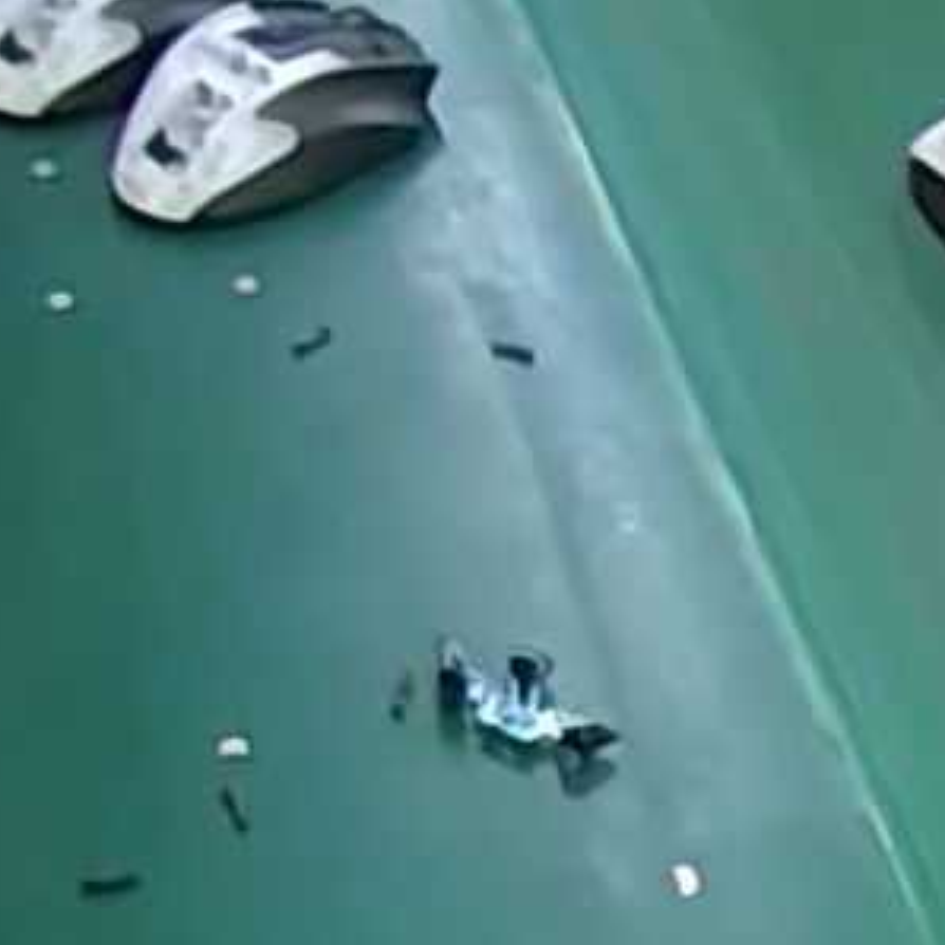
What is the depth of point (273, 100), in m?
0.740
